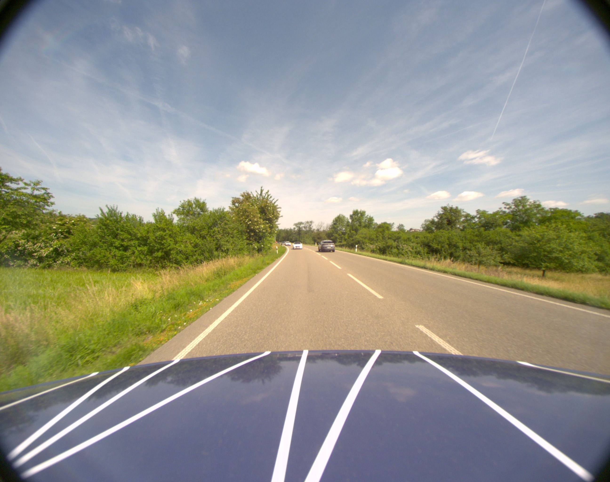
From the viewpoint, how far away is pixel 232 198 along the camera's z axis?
77.1 feet

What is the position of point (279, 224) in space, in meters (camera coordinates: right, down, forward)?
(-3.84, -2.74, 30.68)

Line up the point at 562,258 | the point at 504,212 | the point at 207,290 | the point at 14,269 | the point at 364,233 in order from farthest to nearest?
the point at 504,212 > the point at 364,233 > the point at 562,258 > the point at 14,269 > the point at 207,290

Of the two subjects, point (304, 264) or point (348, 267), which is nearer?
point (348, 267)

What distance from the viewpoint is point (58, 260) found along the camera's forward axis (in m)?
13.7

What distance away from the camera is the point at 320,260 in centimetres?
1768

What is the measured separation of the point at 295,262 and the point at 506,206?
1991 inches

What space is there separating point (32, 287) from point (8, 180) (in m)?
9.04

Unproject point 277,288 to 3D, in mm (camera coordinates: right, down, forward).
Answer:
(-1043, 1621, 7737)

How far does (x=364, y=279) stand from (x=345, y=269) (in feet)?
10.7

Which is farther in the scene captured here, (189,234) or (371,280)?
(189,234)

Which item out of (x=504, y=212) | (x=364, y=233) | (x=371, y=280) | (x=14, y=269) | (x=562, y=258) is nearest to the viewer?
(x=371, y=280)

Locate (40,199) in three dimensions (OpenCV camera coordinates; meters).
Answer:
(-17.23, -2.83, 13.88)

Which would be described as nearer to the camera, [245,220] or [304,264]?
[304,264]

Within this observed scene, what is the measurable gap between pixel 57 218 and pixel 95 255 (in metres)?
14.7

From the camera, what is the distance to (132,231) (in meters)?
15.1

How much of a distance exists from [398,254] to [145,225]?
32.0 meters

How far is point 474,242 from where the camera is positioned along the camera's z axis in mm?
32048

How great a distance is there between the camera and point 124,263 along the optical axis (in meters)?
14.7

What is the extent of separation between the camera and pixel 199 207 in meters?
18.2

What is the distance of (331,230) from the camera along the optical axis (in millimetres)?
72019

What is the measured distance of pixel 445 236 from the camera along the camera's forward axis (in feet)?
110

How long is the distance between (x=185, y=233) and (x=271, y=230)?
36.9 feet
